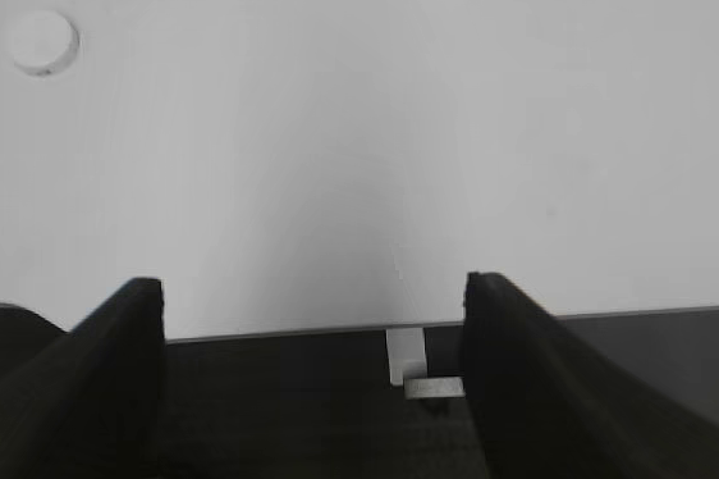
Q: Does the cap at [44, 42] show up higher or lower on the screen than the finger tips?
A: higher
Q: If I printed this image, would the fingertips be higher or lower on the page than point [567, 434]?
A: higher
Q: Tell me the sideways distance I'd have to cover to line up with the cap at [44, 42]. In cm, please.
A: left by 15.0 cm
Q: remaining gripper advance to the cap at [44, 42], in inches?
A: 10.4 in
